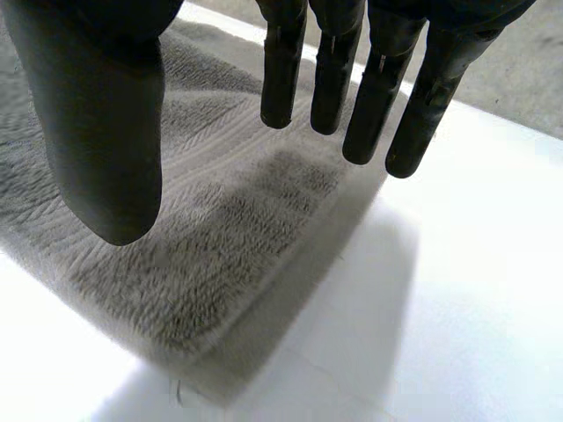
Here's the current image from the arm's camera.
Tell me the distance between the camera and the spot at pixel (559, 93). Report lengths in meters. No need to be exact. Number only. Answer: 0.47
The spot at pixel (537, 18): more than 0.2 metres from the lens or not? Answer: Yep.
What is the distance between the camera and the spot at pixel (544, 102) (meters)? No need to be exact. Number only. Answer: 0.48
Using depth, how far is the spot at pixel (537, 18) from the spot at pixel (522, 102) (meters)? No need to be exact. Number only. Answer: 0.11
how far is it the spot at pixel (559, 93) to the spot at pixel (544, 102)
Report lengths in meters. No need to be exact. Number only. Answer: 0.02
